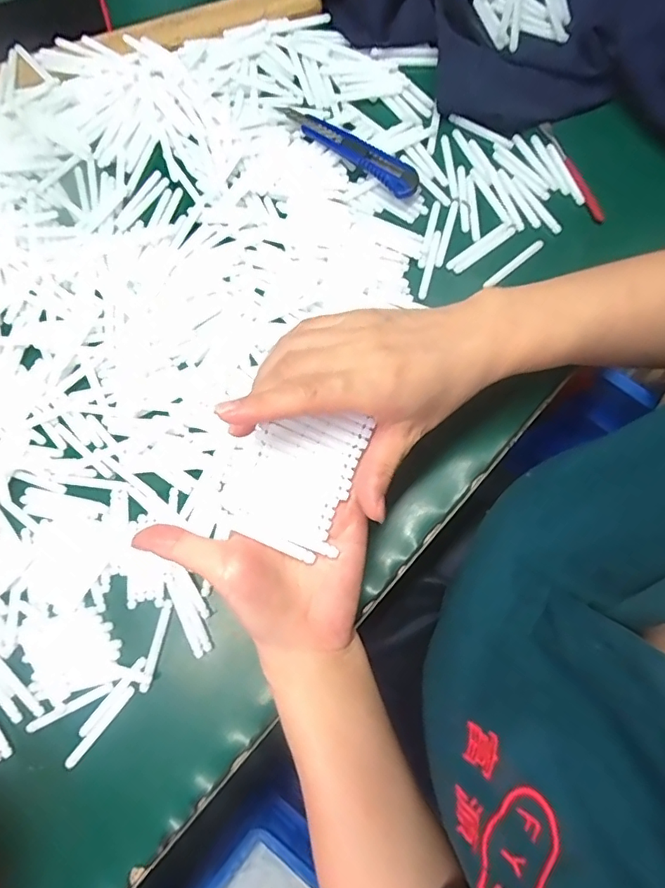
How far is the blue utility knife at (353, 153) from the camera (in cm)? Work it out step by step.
Edge pixels: (285, 108), (415, 193)
Real size across the line of sight ≈ 12.7 cm
Size in pixels = sqrt((415 - 285)^2 + (193 - 108)^2) = 155 px
Focal length ≈ 510 px
Depth = focal length * real size / size in pixels = 510 * 12.7 / 155 = 41.8 cm
